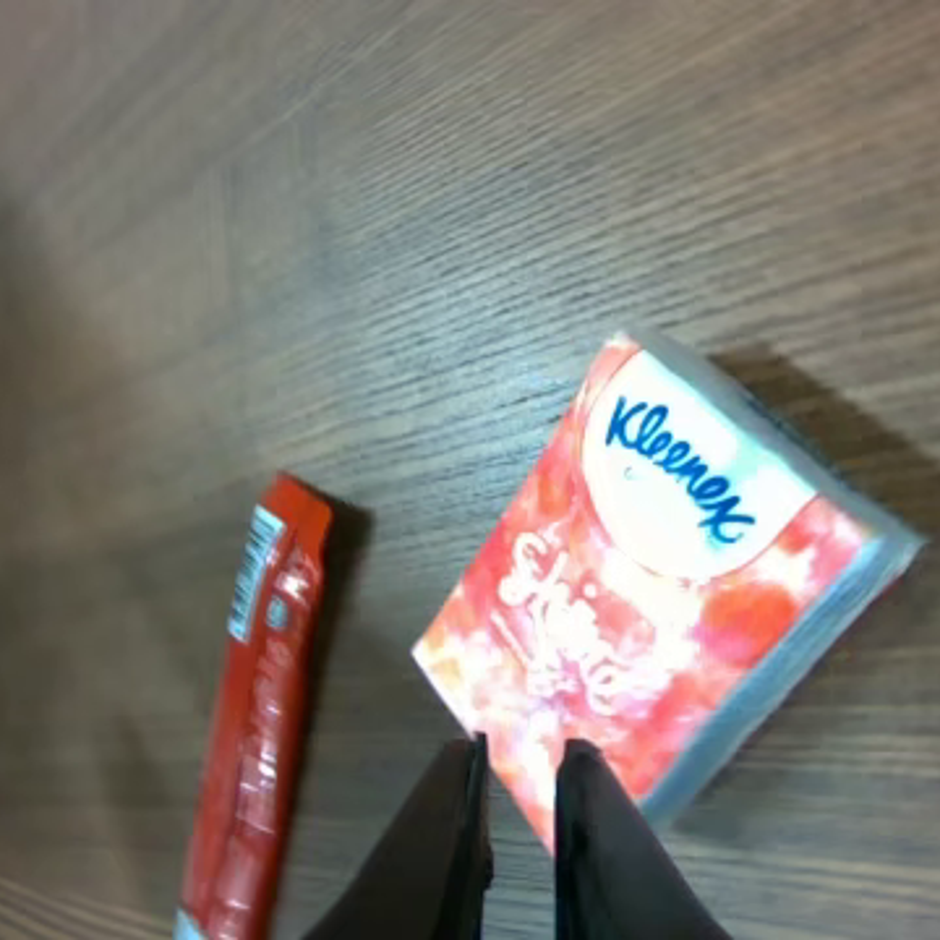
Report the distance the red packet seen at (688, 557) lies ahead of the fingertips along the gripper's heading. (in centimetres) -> 3.4
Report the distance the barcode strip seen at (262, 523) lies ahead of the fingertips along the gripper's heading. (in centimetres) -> 12.3
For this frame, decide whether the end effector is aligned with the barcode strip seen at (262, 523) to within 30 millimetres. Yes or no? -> no
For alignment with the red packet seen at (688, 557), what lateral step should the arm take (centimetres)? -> 2.4 right
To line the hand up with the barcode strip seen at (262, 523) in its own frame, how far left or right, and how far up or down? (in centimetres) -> 6.8 left, then 3.4 down
